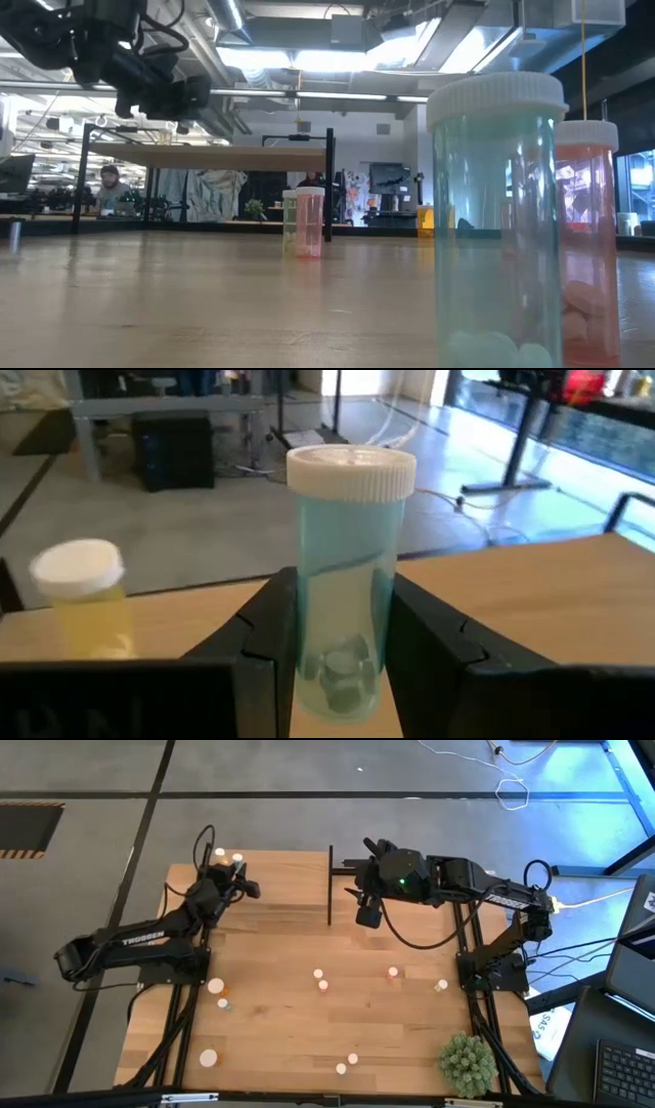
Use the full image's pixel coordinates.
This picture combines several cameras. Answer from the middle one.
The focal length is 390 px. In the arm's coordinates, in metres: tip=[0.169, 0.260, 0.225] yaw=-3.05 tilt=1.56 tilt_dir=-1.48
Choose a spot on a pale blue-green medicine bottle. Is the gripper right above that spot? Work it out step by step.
Pale blue-green medicine bottle: at (344, 570)
Spot straight below the gripper: (339, 593)
Error right in the image ≈ -0.003 m
Error up in the image ≈ -0.020 m (measured in the arm's xy plane; from this camera angle, the point appears above the landing spot)
Image right, in the arm's axes = (cos(yaw), sin(yaw)) = (cos(-3.05), sin(-3.05)) = (-0.996, -0.091)
Image up, in the arm's axes = (-sin(yaw), cos(yaw)) = (0.091, -0.996)
Move = error right × image right + error up × image up = -0.003 × (-0.996, -0.091) + (-0.020) × (0.091, -0.996) = (0.001, 0.020) m
New position = tip + move = (0.169, 0.260) + (0.001, 0.020) = (0.170, 0.280) m
Distance to move = √(0.001² + 0.020²) = 0.02002 m
Lined up (within 0.02 m)? 0.02002 ≥ 0.02, so no
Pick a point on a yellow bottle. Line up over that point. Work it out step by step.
Yellow bottle: at (83, 594)
Spot straight below the gripper: (339, 593)
Error right in the image ≈ -0.084 m
Error up in the image ≈ 0.019 m
Image right, in the arm's axes = (cos(yaw), sin(yaw)) = (cos(-3.05), sin(-3.05)) = (-0.996, -0.091)
Image up, in the arm's axes = (-sin(yaw), cos(yaw)) = (0.091, -0.996)
Move = error right × image right + error up × image up = -0.084 × (-0.996, -0.091) + 0.019 × (0.091, -0.996) = (0.085, -0.011) m
New position = tip + move = (0.169, 0.260) + (0.085, -0.011) = (0.254, 0.249) m
Distance to move = √(0.085² + (-0.011)²) = 0.086 m
Lined up before moving (within 0.02 m)? 0.086 ≥ 0.02, so no
